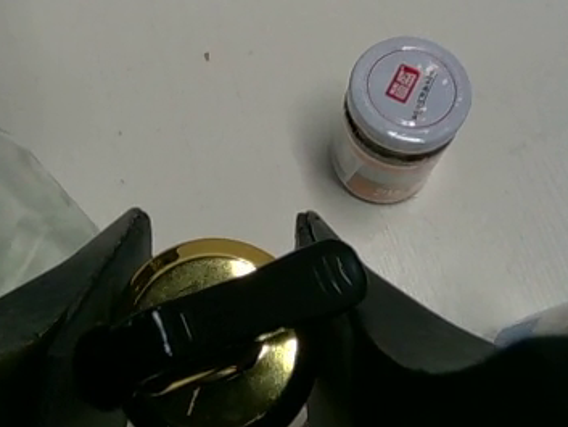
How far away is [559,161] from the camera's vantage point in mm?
410

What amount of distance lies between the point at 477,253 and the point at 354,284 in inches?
12.34

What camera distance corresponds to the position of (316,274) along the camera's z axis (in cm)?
9.3

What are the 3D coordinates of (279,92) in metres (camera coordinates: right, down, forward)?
(-0.003, -0.081, 0.419)

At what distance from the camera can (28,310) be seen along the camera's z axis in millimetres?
86

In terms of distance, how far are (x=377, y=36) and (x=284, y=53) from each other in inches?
2.63

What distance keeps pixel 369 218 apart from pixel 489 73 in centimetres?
13.5

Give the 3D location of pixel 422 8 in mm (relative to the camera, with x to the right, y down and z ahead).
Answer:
(98, -145, 442)

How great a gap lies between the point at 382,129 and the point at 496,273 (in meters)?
0.133

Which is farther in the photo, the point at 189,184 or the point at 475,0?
the point at 475,0

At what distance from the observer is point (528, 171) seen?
0.407m

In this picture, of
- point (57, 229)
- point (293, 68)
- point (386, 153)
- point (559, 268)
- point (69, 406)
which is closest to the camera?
point (69, 406)

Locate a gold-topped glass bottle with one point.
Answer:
(218, 398)

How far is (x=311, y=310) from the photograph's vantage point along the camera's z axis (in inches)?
3.60

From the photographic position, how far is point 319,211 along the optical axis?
395mm

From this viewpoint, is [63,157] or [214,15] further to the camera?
[214,15]

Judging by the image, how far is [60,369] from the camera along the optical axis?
7.7cm

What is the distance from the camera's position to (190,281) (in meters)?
0.116
